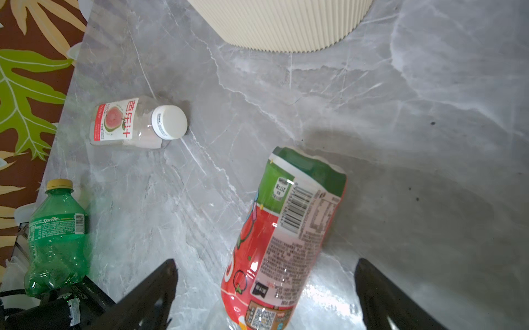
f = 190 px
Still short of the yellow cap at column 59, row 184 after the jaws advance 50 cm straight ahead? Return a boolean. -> false
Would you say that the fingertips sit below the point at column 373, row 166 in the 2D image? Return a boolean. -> true
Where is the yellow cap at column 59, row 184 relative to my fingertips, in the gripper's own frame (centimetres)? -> 34 cm left, 8 cm down, 20 cm forward
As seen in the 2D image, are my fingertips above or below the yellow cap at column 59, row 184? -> below
